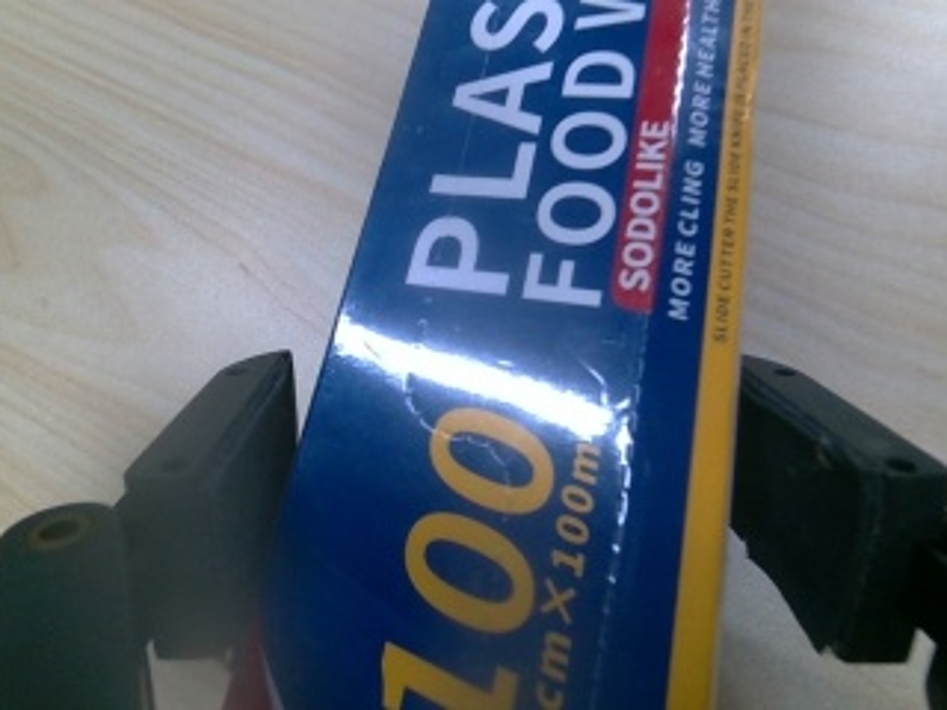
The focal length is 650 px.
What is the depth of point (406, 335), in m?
0.07
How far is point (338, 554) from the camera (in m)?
0.07
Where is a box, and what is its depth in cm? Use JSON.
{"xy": [498, 575], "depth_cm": 6.1}
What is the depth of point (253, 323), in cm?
14.5
